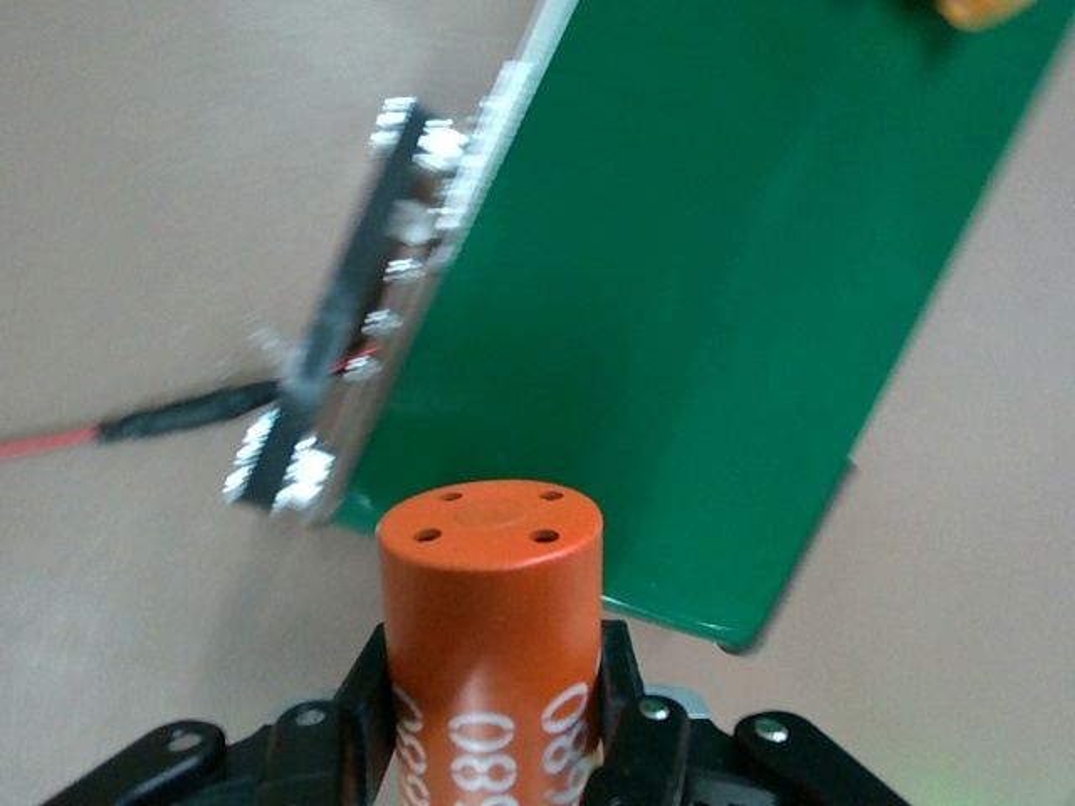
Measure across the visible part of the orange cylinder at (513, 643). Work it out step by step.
True size ≈ 4.2 cm
Edges: (387, 643), (600, 643)
Apparent size = 600 - 387 = 213 px
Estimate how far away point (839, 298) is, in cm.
20.2
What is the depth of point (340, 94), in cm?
21.5
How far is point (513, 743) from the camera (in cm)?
11.9
